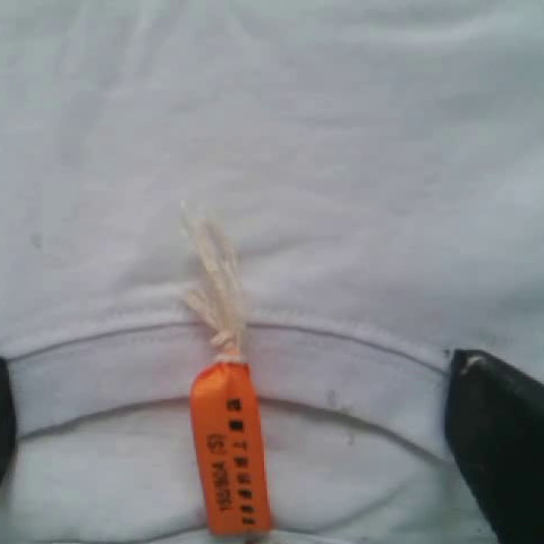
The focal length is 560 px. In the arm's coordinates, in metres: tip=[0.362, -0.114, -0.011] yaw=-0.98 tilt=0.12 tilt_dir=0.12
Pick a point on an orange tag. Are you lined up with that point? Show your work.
Orange tag: at (226, 408)
Going straight down, the gripper lands at: (229, 395)
Error right in the picture ≈ -0.001 m
Error up in the picture ≈ 0.003 m
Picture right, in the arm's axes = (cos(yaw), sin(yaw)) = (cos(-0.98), sin(-0.98)) = (0.557, -0.830)
Picture up, in the arm's axes = (-sin(yaw), cos(yaw)) = (0.830, 0.557)
Move = error right × picture right + error up × picture up = -0.001 × (0.557, -0.830) + 0.003 × (0.830, 0.557) = (0.002, 0.003) m
New position = tip + move = (0.362, -0.114) + (0.002, 0.003) = (0.364, -0.111) m
Length of the move = √(0.002² + 0.003²) = 0.004 m
Lined up (within 0.02 m)? 0.004 < 0.02, so yes
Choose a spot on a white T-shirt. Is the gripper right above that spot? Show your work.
White T-shirt: at (384, 150)
Going straight down, the gripper lands at: (229, 395)
Error right in the picture ≈ 0.032 m
Error up in the picture ≈ 0.052 m
Picture right, in the arm's axes = (cos(yaw), sin(yaw)) = (cos(-0.98), sin(-0.98)) = (0.557, -0.830)
Picture up, in the arm's axes = (-sin(yaw), cos(yaw)) = (0.830, 0.557)
Move = error right × picture right + error up × picture up = 0.032 × (0.557, -0.830) + 0.052 × (0.830, 0.557) = (0.061, 0.002) m
New position = tip + move = (0.362, -0.114) + (0.061, 0.002) = (0.423, -0.112) m
Length of the move = √(0.061² + 0.002²) = 0.061 m
Lined up (within 0.02 m)? 0.061 ≥ 0.02, so no
